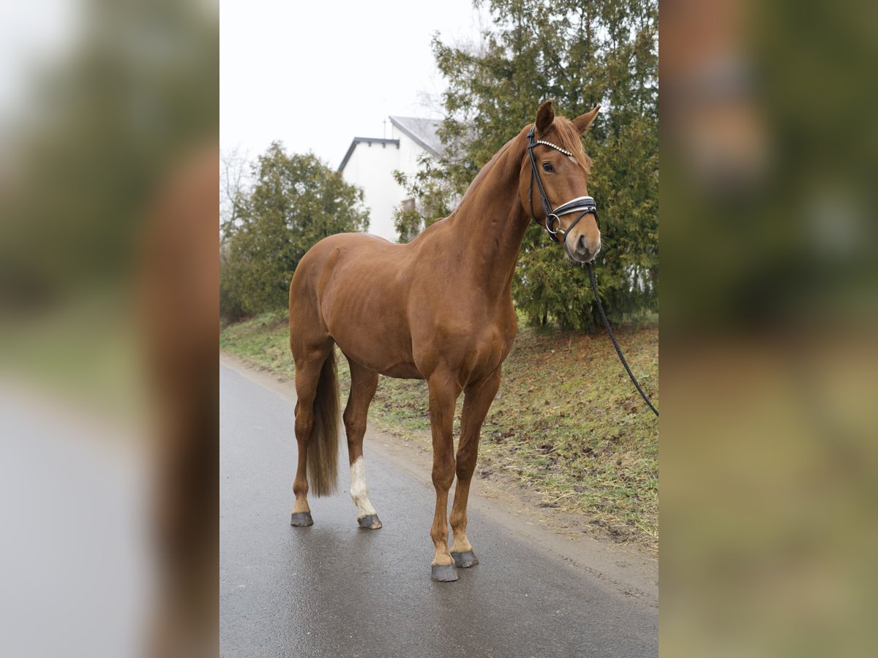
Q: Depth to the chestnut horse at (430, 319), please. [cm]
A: around 388.3 cm
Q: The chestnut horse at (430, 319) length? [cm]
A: around 232.0 cm
